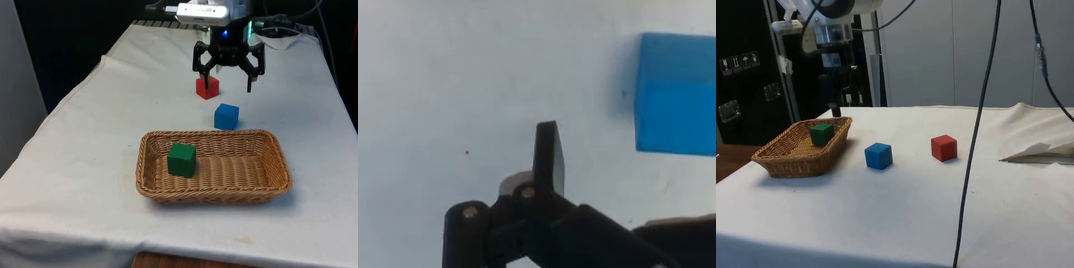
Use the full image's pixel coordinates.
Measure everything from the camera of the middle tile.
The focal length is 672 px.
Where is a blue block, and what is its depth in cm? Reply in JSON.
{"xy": [688, 92], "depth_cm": 35.1}
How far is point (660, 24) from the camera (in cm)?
38.0
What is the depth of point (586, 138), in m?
0.44
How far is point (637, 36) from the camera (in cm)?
38.5
